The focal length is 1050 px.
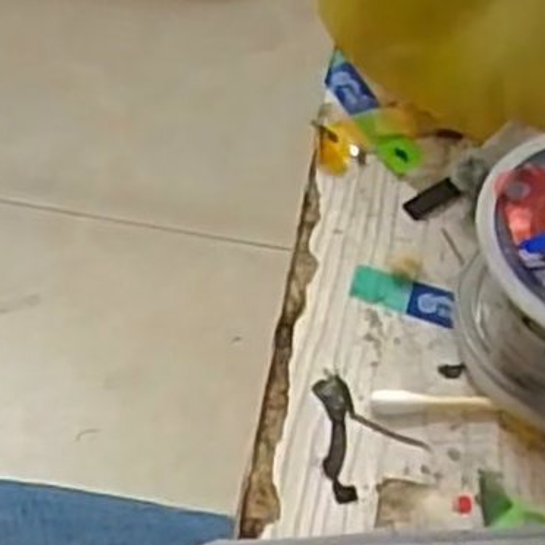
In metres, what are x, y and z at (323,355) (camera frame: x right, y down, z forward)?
(0.010, 0.016, 0.204)

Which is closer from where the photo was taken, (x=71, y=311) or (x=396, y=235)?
(x=396, y=235)

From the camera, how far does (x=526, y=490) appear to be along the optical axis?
192mm

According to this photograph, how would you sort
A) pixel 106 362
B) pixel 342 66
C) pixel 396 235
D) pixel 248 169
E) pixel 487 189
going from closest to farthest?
pixel 487 189, pixel 396 235, pixel 342 66, pixel 106 362, pixel 248 169

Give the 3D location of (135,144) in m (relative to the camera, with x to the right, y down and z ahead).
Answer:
(-0.161, -0.152, 1.267)

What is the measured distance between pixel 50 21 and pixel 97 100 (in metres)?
0.133

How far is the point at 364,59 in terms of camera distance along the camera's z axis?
26.3cm

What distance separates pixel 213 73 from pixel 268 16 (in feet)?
0.405

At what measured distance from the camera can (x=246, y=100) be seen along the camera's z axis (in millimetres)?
1314

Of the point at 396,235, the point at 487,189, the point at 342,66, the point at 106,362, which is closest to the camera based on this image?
the point at 487,189

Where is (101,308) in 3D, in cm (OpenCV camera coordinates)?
(-16.9, 3.6, 107.9)

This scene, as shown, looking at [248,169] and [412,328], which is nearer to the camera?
[412,328]

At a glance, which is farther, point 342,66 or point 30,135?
point 30,135

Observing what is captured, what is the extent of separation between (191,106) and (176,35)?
11.0 cm

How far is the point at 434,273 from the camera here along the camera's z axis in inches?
8.61

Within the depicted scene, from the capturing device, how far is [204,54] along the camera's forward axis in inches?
53.39

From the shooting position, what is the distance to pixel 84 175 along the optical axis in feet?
3.957

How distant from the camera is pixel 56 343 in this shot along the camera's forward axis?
107.1 cm

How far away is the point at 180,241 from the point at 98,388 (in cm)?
19.5

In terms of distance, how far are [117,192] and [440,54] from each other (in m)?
0.974

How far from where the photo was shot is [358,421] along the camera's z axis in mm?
197

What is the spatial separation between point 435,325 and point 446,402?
0.019 meters

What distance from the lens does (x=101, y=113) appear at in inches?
51.13
